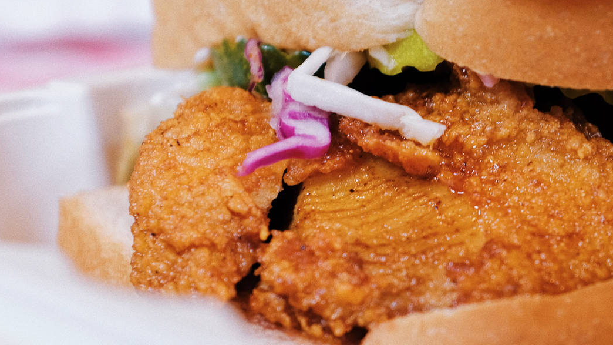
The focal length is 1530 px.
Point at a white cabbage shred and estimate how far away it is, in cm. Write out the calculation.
Position in the image: (356, 99)
Edges: (292, 70), (439, 137)
Apparent size = √((439 - 292)² + (137 - 70)²) = 162 px
Actual size ≈ 2.4 cm
Distance from the camera = focal length · actual size / apparent size = 1530 · 2.4 / 162 = 22.7 cm
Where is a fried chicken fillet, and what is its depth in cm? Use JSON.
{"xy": [435, 204], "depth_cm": 22.6}
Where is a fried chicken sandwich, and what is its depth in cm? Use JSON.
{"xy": [514, 66], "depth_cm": 22.5}
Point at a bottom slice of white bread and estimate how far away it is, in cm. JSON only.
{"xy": [427, 335], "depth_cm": 20.6}
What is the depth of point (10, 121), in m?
0.294
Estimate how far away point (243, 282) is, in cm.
22.9
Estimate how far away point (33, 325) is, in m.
0.166
